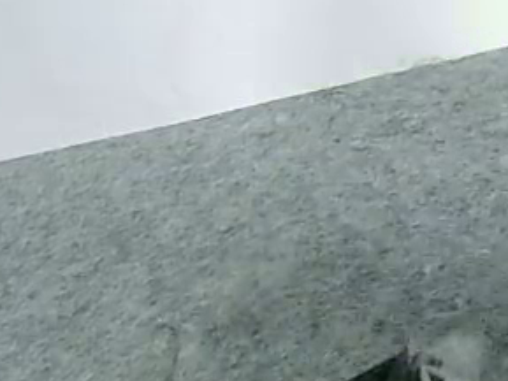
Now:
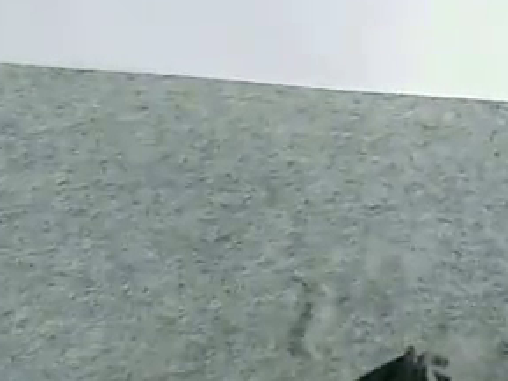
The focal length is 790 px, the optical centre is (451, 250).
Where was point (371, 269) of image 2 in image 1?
[234, 292]
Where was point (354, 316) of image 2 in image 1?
[226, 344]
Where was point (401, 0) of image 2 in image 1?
[199, 18]
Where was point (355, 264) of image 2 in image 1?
[218, 292]
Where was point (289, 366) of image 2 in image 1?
out of view
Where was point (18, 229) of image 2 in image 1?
out of view
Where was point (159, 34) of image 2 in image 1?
out of view
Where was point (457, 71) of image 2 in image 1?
[281, 70]
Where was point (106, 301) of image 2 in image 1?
out of view
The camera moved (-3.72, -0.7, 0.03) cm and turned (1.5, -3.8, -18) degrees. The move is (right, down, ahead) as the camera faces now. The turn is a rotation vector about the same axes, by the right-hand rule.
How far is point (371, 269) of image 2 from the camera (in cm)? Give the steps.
Same point in image 1: (234, 292)
Lens distortion: small
Corrected for the turn = (234, 292) rotated by (-1.5, 3.8, 18) degrees = (283, 252)
Parallax in x = 283 - 371 = -88 px
Pixels from centre = 283 - 451 = -168 px
Depth = (focal length · move right - pixels from centre · move ahead) / parallax = (790 · (-3.72) - (-168) · 0.03) / (-88) = (-2938.8 - (-5.04)) / (-88) = -2933.76 / (-88) = 33.3 cm
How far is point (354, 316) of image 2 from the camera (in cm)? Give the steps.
Same point in image 1: (226, 344)
Lens distortion: small
Corrected for the turn = (226, 344) rotated by (-1.5, 3.8, 18) degrees = (260, 298)
Parallax in x = 260 - 354 = -94 px
Pixels from centre = 260 - 451 = -191 px
Depth = (focal length · move right - pixels from centre · move ahead) / parallax = (790 · (-3.72) - (-191) · 0.03) / (-94) = (-2938.8 - (-5.73)) / (-94) = -2933.07 / (-94) = 31.2 cm
